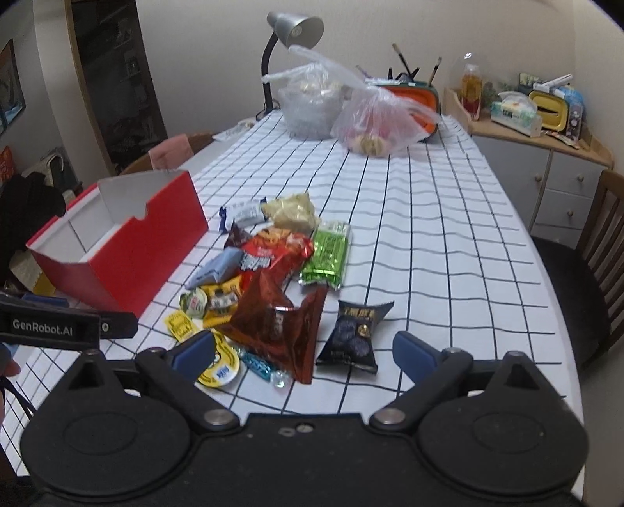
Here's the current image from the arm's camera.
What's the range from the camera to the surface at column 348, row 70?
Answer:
Around 0.511 m.
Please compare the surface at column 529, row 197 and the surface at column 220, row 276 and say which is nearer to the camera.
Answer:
The surface at column 220, row 276.
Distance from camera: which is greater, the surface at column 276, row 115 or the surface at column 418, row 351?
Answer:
My answer is the surface at column 276, row 115.
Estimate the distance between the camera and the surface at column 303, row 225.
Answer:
I'd say 0.389 m.
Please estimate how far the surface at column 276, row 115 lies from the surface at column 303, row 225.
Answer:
It's about 0.692 m.
